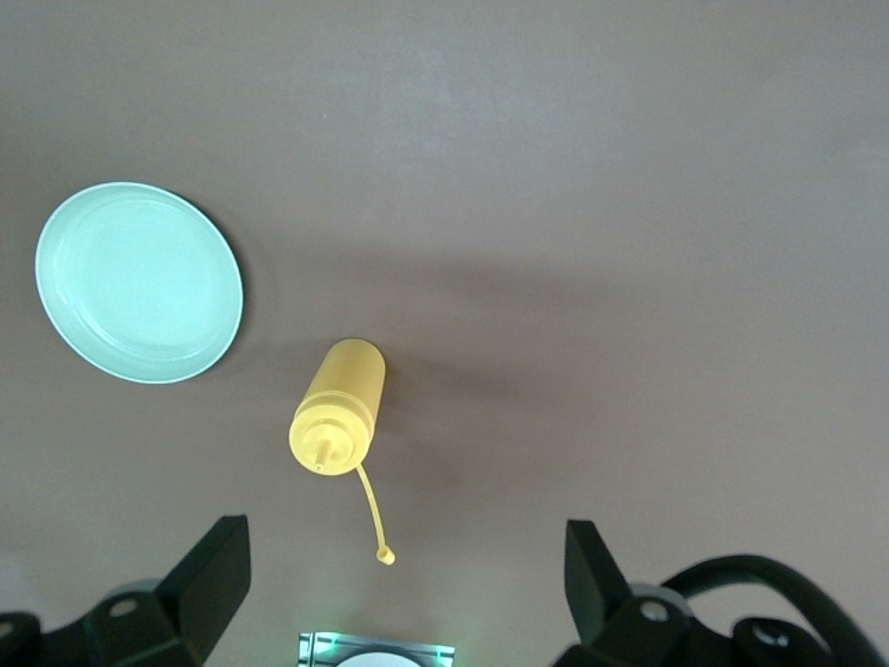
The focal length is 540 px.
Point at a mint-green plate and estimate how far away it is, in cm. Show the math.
Pixel: (140, 291)
Edge pixels: (41, 234), (236, 331)
Apparent span = √((236 - 41)² + (331 - 234)²) = 218 px
True span ≈ 19.9 cm
Distance = focal length · true span / apparent span = 540 · 19.9 / 218 = 49.3 cm
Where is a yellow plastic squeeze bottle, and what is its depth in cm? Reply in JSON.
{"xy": [335, 420], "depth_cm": 40.2}
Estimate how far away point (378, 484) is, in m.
0.61
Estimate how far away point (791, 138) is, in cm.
49.8
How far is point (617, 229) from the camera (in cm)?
52.4
